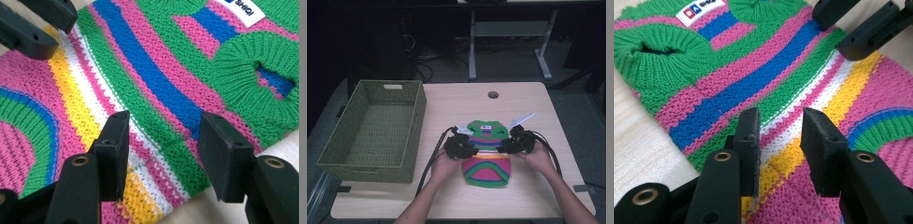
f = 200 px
Point 291,104 lies at roughly 4.4 inches from the camera.
Of the sweater located at 26,73 and the green ribbed armhole located at 273,70, the camera is farther from the sweater.
Comparing point 86,83 with point 264,135, the nearer to the camera is point 264,135.
From the viewpoint of this photo, point 143,43 is 5.6 inches away.
Looking through the camera, point 166,87 is about 5.1 inches away.
Judging by eye, point 161,79 is 5.2 inches from the camera.
The distance from the green ribbed armhole located at 273,70 to the sweater located at 26,73 is 6.6 inches.
The direct distance between point 143,43 and point 291,104 works out to 3.8 inches.
